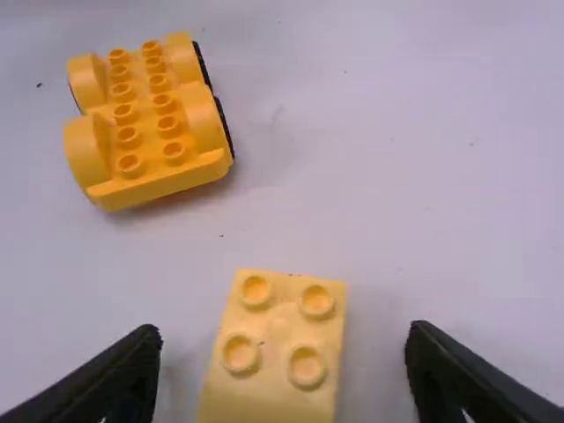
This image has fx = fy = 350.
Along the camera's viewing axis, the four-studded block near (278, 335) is 8.4 centimetres out.
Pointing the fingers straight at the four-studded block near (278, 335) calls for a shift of 0.2 centimetres left and 1.0 centimetres up.
